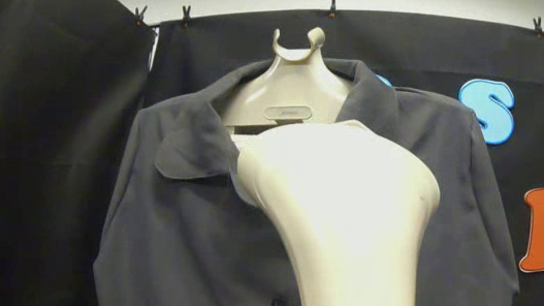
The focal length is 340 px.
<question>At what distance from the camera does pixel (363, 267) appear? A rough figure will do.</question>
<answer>~11cm</answer>
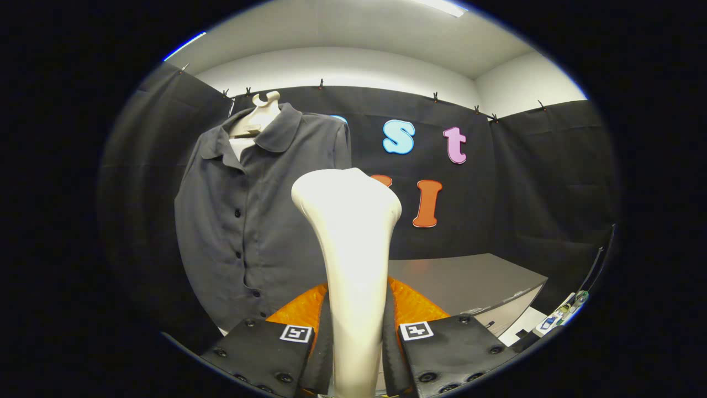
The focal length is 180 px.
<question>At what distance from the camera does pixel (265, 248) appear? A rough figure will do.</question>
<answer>~33cm</answer>
